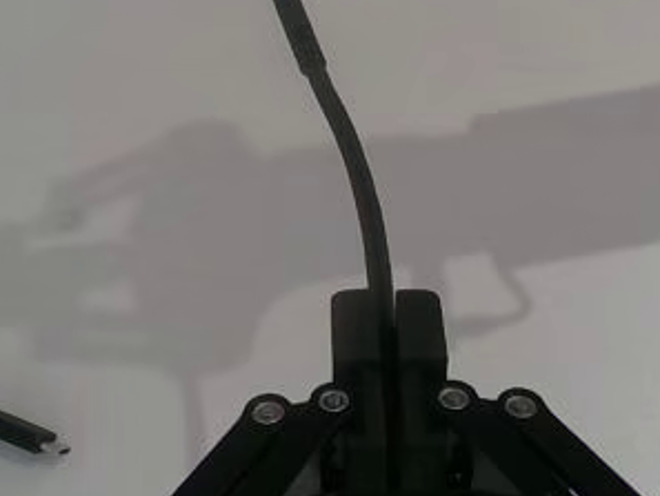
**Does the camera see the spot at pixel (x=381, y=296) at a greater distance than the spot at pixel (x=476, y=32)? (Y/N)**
N.

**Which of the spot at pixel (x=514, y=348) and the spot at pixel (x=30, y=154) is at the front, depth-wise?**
The spot at pixel (x=514, y=348).

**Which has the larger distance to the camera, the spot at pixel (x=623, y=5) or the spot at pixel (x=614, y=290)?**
The spot at pixel (x=623, y=5).

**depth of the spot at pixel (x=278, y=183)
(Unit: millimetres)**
326 mm.

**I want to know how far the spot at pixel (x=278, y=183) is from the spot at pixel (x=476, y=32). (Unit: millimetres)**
113 mm.

